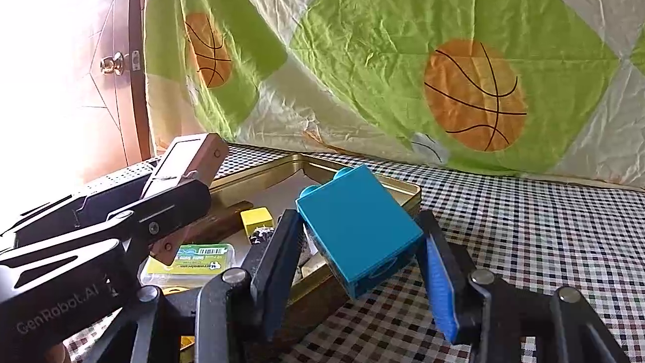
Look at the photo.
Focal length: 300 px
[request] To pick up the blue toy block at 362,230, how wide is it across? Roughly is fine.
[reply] 0.03 meters
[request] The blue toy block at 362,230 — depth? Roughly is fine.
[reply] 0.10 meters
